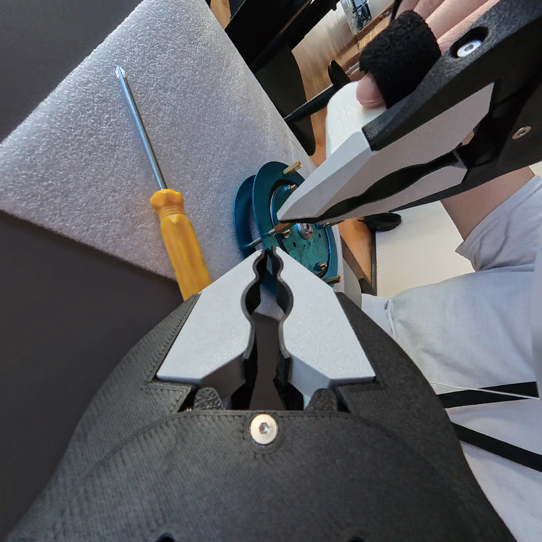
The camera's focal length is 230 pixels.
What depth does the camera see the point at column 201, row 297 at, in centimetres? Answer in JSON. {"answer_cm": 9.4}
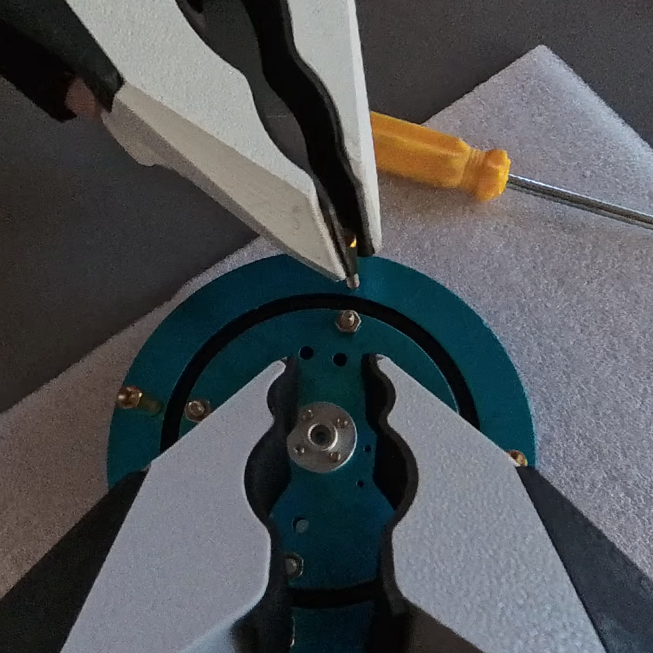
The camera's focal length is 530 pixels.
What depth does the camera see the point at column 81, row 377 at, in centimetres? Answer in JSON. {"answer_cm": 18.4}
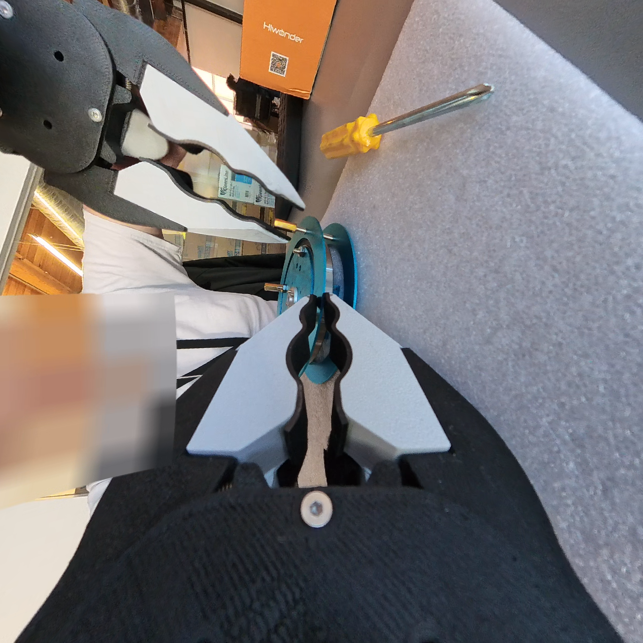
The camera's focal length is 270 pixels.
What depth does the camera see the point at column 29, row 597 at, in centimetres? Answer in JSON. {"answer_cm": 177.3}
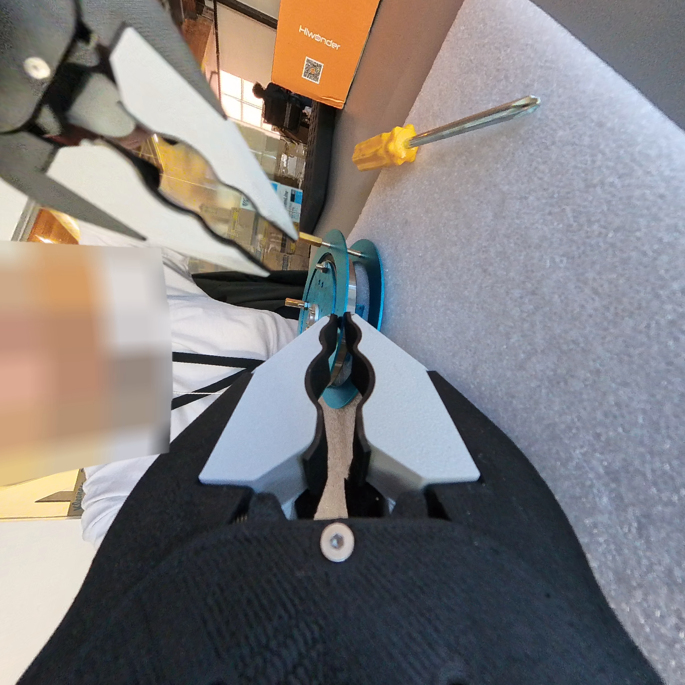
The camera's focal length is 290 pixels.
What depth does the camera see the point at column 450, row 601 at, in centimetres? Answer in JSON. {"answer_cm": 4.3}
